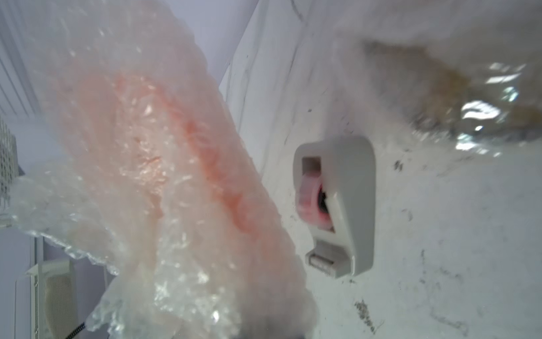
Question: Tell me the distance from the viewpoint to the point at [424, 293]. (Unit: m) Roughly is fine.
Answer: Maybe 0.18 meters.

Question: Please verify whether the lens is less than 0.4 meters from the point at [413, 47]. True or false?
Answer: true

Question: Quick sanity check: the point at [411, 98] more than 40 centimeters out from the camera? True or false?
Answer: false

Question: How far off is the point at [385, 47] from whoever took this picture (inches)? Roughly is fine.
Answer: Depth: 7 inches.

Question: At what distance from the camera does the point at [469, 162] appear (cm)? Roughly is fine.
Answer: About 15 centimeters from the camera.

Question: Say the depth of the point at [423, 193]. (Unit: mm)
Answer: Maybe 176 millimeters.

